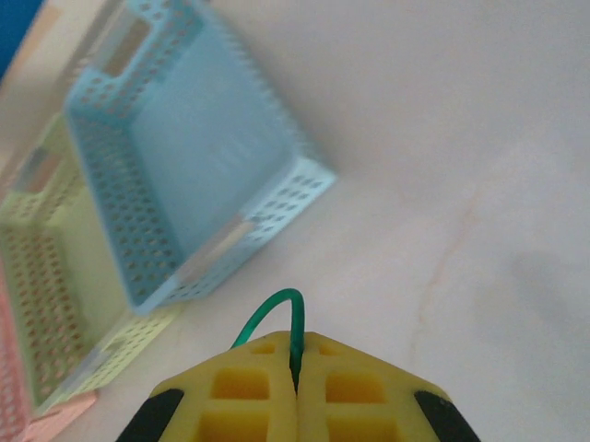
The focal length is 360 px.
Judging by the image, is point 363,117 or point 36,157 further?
point 36,157

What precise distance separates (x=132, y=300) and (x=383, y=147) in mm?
251

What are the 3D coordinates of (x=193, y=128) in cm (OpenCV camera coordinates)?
(-11.5, -10.6, 41.5)

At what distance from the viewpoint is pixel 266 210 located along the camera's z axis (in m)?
0.277

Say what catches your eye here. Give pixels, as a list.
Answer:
- green wire [297, 327]

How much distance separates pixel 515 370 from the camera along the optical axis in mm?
229

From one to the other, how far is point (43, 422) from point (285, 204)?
1.274ft

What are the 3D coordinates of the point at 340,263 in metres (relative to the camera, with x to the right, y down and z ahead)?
(0.040, 0.036, 0.303)

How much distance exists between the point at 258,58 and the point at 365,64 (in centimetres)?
12.4

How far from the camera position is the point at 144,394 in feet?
1.373

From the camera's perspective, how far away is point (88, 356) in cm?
34.4

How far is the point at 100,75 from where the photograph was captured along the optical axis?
413mm

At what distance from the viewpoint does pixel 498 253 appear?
242 mm

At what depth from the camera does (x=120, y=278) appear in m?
0.325

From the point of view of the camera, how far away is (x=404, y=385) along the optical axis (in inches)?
2.60

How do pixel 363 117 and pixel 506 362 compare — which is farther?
pixel 363 117

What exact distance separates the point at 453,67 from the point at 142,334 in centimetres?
38.7

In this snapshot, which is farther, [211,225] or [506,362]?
[211,225]
